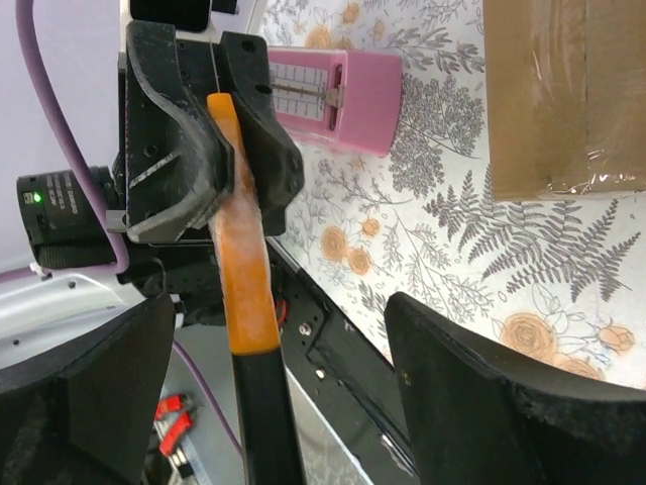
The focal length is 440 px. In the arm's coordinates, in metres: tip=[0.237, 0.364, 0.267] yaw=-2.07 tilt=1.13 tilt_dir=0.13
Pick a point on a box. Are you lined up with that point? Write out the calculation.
Box: at (597, 61)
Where the gripper would land if lowered straight down: (568, 259)
Gap right in the picture ≈ 0.050 m
Gap up in the picture ≈ 0.097 m
Picture right, in the arm's axes = (cos(yaw), sin(yaw)) = (cos(-2.07), sin(-2.07)) = (-0.479, -0.878)
Picture up, in the arm's axes = (-sin(yaw), cos(yaw)) = (0.878, -0.479)
Move = gap right × picture right + gap up × picture up = 0.050 × (-0.479, -0.878) + 0.097 × (0.878, -0.479) = (0.061, -0.090) m
New position = tip + move = (0.237, 0.364) + (0.061, -0.090) = (0.298, 0.274) m
Distance to move = √(0.061² + (-0.090)²) = 0.109 m
Lined up (within 0.02 m)? 0.109 ≥ 0.02, so no
